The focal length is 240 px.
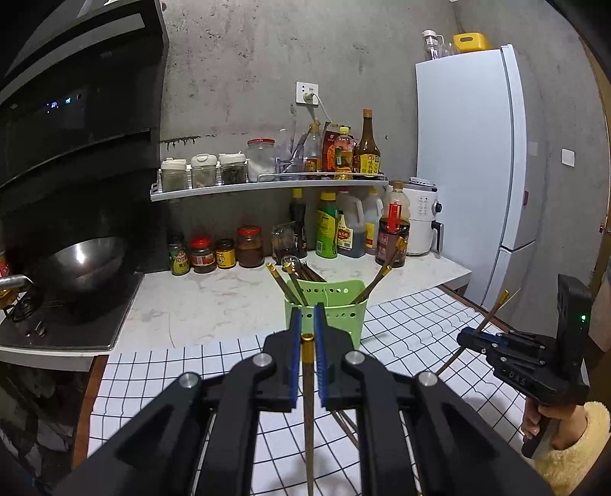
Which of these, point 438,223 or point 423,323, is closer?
point 423,323

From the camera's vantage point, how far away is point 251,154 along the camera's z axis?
2.163 feet

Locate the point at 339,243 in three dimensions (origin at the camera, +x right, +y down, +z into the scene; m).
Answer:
(0.131, -0.051, 0.892)

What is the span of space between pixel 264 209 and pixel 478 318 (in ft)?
2.503

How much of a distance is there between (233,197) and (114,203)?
431 mm

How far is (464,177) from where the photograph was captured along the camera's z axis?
74.0 centimetres

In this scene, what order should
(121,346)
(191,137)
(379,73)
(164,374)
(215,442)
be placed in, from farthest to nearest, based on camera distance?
(379,73)
(191,137)
(121,346)
(164,374)
(215,442)

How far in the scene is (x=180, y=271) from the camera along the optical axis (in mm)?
719

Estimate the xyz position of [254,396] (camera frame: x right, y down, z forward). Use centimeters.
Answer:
(-1.7, 4.7, 6.8)

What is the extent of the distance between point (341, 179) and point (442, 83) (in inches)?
27.30

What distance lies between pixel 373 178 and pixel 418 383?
2.714 feet

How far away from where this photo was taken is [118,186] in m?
0.564

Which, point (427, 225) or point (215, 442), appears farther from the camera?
point (427, 225)

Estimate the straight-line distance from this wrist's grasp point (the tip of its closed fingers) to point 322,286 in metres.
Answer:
0.317

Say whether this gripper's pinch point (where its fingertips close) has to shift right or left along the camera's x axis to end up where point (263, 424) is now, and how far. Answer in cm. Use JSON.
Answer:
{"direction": "left", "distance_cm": 6.1}

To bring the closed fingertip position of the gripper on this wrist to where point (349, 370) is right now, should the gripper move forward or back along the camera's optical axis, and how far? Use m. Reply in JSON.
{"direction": "back", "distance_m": 0.053}

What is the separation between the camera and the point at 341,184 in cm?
75.1

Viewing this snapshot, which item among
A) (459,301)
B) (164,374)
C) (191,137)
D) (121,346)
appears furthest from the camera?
(191,137)

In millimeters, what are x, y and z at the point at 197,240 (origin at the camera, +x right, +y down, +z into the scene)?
(-353, -55, 717)

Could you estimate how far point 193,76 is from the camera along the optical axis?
545 millimetres

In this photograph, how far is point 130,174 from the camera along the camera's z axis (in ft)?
1.865

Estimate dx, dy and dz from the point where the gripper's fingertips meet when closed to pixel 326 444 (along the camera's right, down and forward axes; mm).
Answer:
(30, 226, 120)

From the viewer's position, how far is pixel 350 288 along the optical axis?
0.438 m

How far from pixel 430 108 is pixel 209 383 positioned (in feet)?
3.866

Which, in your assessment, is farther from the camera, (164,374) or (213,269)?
(213,269)

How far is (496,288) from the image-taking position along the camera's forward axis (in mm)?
672

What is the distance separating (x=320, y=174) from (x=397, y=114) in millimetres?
534
